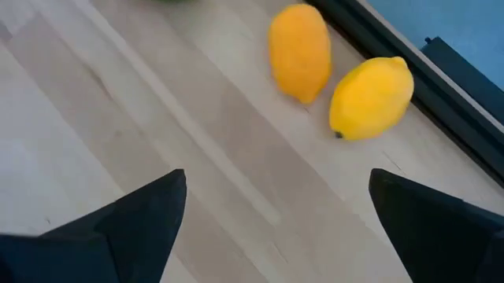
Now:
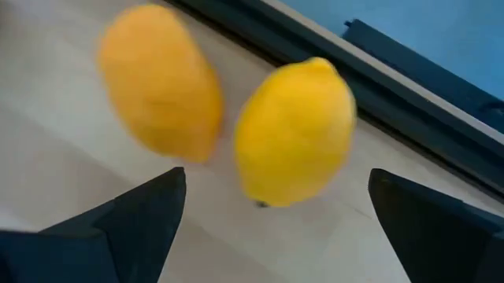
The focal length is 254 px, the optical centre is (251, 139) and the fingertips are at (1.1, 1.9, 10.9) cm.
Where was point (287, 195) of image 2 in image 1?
[356, 133]
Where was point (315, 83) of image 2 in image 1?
[392, 72]
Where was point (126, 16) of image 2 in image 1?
[290, 9]
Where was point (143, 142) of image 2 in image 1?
[277, 83]
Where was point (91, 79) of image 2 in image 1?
[249, 41]
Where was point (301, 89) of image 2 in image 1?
[382, 73]
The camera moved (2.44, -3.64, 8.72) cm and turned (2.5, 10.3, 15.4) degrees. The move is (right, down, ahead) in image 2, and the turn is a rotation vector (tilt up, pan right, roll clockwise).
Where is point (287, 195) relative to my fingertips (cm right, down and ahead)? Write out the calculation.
Match in image 1: (356, 133)
Lens distortion: small
Corrected for the turn = (356, 133) rotated by (-2.5, -10.3, -15.4) degrees = (303, 124)
Shift in y = 124 - 195 = -71 px
Pixels from centre = 124 - 139 = -15 px
Depth = (focal length · move down - pixels from centre · move ahead) / shift = (254 · (-3.64) - (-15) · 8.72) / (-71) = (-924.56 - (-130.8)) / (-71) = -793.76 / (-71) = 11.2 cm
Right of the camera = (x - centre x) · depth / focal length = (287 - 251) · 11.2 / 254 = 1.6 cm
Down from the camera = (y - centre y) · depth / focal length = (195 - 139) · 11.2 / 254 = 2.5 cm
From the fingertips = (right, down, depth) - fingertips = (1.6, 2.5, 11.2) - (1.1, 1.9, 10.9) = (0.5, 0.6, 0.3) cm
Would the fingertips close on that exact spot? yes
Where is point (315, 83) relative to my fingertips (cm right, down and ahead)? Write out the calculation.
Match in image 1: (392, 72)
Lens distortion: small, but there's too little parallax to triangulate reliably
Estimated depth ≈ 10.6 cm
Right of the camera = (x - centre x) · depth / focal length = (315 - 251) · 10.6 / 254 = 2.7 cm
Down from the camera = (y - centre y) · depth / focal length = (83 - 139) · 10.6 / 254 = -2.3 cm
From the fingertips = (right, down, depth) - fingertips = (2.7, -2.3, 10.6) - (1.1, 1.9, 10.9) = (1.6, -4.2, -0.3) cm
Would the fingertips close on that exact spot? no
